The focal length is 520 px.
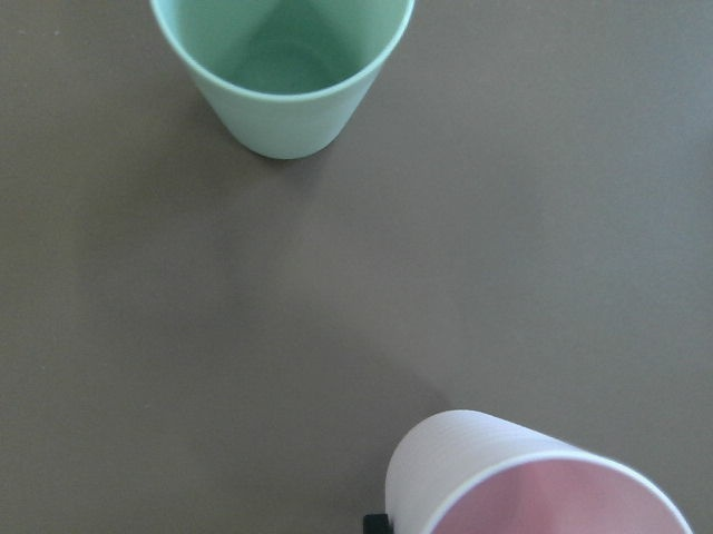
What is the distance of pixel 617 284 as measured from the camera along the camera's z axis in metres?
0.235

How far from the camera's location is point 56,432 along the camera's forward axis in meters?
0.199

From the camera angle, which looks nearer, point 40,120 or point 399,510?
point 399,510

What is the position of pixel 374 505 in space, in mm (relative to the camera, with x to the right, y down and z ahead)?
(7, 96, 211)

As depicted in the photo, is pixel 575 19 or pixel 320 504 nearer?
pixel 320 504

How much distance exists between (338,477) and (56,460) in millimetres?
109

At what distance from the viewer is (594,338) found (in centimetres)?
23.1

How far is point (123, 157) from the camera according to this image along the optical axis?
0.213 metres

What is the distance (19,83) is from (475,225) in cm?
19.9

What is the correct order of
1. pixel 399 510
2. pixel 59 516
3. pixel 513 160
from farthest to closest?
pixel 513 160
pixel 59 516
pixel 399 510

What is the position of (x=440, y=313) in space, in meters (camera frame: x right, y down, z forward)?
(0.036, 0.019, 0.223)

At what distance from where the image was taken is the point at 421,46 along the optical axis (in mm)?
235

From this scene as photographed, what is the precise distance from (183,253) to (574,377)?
17.6 centimetres

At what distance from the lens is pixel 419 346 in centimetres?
22.1

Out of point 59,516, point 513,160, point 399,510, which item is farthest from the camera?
point 513,160

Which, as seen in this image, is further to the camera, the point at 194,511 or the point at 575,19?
the point at 575,19

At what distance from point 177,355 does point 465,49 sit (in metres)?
0.184

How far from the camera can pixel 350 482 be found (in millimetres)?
211

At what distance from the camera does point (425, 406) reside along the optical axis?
0.219 m

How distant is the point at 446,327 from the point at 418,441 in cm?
4.9

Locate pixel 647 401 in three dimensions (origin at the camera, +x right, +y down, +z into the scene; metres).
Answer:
(0.130, 0.059, 0.231)

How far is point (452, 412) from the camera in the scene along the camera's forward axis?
21.8cm

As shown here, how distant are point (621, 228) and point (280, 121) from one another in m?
0.166
